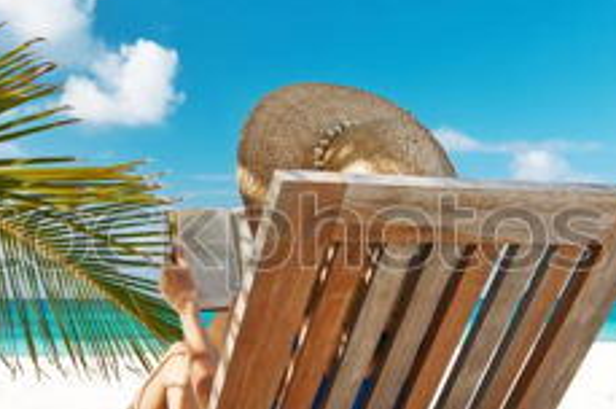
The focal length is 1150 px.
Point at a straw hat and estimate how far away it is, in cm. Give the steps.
Position in the image: (332, 138)
Opposite edges: (240, 138), (437, 141)
Size in the image = √((437 - 240)² + (141 - 138)²) = 197 px
Real size ≈ 43.0 cm
Distance from the camera = focal length · real size / size in the image = 1150 · 43.0 / 197 = 251.0 cm
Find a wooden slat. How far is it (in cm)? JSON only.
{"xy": [251, 364], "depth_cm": 167.0}
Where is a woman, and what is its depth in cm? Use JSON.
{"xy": [259, 157], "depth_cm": 252.2}
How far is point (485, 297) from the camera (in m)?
1.823
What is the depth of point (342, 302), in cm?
171.7
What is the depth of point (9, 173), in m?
1.936
